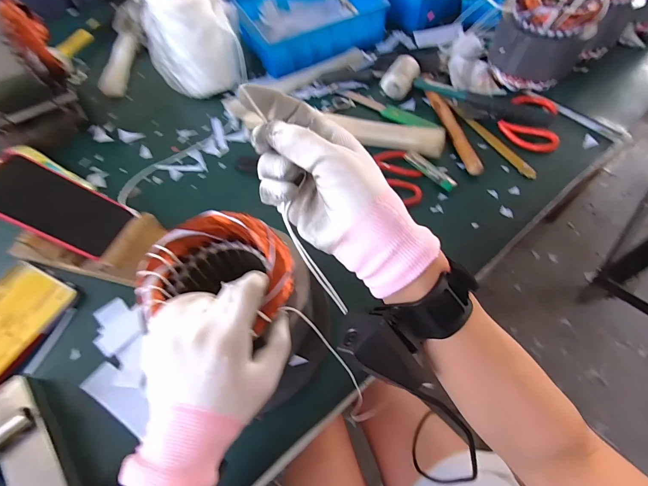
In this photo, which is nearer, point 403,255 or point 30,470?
point 403,255

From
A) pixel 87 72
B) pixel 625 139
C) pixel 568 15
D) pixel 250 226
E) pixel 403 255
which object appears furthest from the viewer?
pixel 625 139

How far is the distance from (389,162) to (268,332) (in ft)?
1.13

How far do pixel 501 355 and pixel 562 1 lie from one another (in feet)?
1.67

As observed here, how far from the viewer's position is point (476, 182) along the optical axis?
0.49 metres

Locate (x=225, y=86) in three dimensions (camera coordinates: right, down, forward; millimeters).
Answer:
(-185, -298, 628)

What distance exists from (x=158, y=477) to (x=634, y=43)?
945 millimetres

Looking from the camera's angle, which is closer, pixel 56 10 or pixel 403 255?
pixel 403 255

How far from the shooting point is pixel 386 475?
21.03 inches

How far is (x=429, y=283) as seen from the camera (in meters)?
0.22

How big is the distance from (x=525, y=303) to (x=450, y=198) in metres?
0.84

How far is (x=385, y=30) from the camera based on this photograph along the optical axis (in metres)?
0.68

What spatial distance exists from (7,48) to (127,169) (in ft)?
0.75

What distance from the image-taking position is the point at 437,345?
9.31 inches

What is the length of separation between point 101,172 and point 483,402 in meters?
0.63

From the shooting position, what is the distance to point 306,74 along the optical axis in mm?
638

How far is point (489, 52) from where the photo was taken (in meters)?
0.58

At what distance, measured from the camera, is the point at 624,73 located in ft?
2.10

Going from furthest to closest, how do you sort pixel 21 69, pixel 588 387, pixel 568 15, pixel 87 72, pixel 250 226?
1. pixel 588 387
2. pixel 87 72
3. pixel 21 69
4. pixel 568 15
5. pixel 250 226

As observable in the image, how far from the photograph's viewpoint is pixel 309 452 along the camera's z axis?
1.710ft

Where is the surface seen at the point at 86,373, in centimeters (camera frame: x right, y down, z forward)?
(-27.3, 14.9, 40.4)

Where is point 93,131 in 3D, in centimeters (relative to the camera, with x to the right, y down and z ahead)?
(-41.4, -20.2, 61.1)

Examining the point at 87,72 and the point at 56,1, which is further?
the point at 56,1
